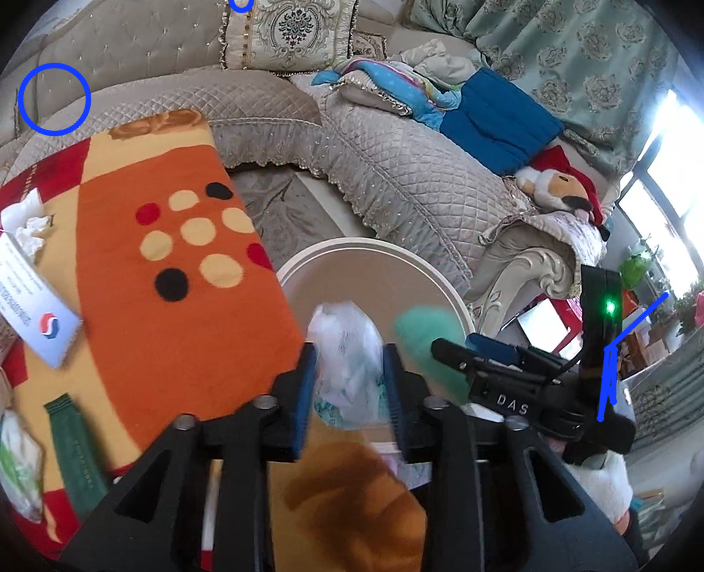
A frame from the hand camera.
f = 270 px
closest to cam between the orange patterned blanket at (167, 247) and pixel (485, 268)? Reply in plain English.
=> In the depth comparison of the orange patterned blanket at (167, 247) and pixel (485, 268), the closer one is the orange patterned blanket at (167, 247).
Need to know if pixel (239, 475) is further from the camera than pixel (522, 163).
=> Nope
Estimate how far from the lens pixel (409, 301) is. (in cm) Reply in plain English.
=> The distance from the camera to pixel (409, 301) comes out to 40.5cm.
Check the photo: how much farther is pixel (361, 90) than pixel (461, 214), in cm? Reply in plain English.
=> Depth-wise, pixel (361, 90) exceeds pixel (461, 214) by 16.2cm.
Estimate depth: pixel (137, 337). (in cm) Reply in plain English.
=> From the viewpoint of this photo, pixel (137, 337) is 14.5cm away.
